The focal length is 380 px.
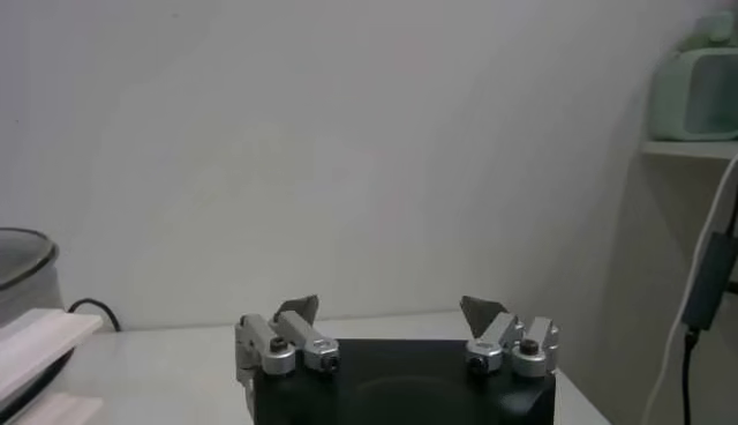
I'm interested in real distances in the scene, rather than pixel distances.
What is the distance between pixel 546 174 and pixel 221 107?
507 mm

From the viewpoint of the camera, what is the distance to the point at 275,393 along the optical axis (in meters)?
0.130

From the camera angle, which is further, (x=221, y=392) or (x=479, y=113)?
(x=479, y=113)

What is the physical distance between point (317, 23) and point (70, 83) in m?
0.353

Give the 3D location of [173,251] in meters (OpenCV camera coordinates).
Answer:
(-0.309, 0.057, 0.581)

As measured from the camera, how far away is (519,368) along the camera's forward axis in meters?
0.144

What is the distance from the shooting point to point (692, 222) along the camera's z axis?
0.642 m

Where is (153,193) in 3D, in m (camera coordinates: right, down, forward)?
(-0.328, -0.031, 0.561)

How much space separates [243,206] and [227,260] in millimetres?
91

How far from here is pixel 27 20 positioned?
0.501m

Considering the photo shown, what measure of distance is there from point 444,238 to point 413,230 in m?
0.053

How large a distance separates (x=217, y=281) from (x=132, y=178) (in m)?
0.197

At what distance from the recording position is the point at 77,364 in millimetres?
517

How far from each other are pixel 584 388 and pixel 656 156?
43.5 centimetres

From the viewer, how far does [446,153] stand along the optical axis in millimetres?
582

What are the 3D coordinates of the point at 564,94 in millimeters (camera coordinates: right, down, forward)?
(294, -184, 576)

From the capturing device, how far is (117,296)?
23.17 inches

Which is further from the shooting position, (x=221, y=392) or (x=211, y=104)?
(x=211, y=104)

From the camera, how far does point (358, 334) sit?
0.575 metres

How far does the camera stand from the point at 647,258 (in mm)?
650
